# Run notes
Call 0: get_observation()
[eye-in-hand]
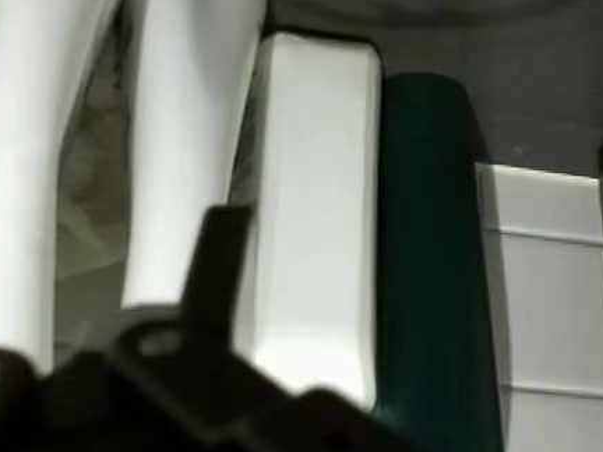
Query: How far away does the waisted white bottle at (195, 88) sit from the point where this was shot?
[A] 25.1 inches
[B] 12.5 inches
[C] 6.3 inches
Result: B
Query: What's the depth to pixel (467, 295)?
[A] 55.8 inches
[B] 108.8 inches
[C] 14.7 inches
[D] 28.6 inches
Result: C
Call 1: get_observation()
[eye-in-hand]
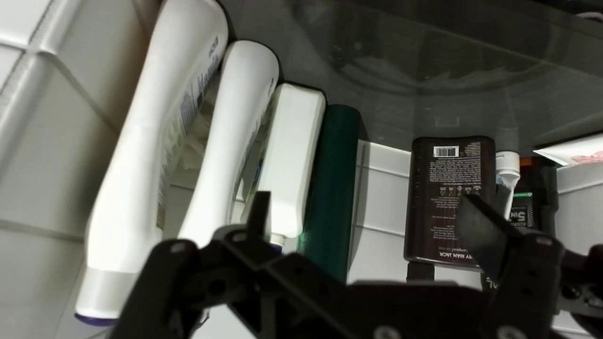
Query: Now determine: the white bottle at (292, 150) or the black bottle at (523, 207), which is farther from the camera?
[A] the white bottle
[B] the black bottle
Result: B
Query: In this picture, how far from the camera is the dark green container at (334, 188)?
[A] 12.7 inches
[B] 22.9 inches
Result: A
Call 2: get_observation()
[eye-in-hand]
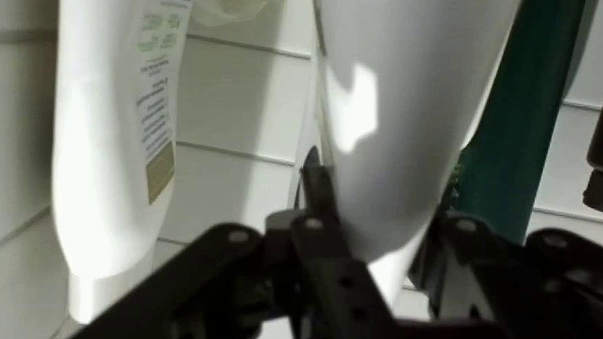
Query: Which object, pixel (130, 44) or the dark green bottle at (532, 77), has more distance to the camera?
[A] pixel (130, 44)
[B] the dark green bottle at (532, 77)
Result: B
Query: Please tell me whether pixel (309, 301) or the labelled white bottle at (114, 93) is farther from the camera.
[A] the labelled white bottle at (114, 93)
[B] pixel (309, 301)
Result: A
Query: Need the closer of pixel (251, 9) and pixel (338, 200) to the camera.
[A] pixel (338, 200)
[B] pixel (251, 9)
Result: A
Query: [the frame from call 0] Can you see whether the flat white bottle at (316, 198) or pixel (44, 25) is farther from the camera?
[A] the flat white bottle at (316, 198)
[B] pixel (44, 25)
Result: A
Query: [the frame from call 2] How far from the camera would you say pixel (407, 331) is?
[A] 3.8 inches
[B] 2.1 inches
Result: A
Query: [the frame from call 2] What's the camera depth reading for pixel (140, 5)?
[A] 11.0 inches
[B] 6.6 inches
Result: B
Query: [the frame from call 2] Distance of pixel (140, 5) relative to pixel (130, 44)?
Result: 0.5 inches
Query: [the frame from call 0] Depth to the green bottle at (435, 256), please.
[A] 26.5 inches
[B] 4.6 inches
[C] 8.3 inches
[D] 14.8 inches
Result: D
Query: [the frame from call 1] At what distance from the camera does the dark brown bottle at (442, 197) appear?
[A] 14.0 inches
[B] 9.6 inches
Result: A
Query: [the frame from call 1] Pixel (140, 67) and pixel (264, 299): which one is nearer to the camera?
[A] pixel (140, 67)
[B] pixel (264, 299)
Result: B
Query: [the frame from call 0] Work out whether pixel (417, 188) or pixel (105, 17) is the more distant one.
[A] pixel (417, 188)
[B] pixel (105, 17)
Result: A
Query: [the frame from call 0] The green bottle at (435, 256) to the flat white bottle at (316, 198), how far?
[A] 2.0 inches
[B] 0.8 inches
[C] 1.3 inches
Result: A
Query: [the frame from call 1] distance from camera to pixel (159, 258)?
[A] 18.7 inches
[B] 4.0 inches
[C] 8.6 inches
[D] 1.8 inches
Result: B
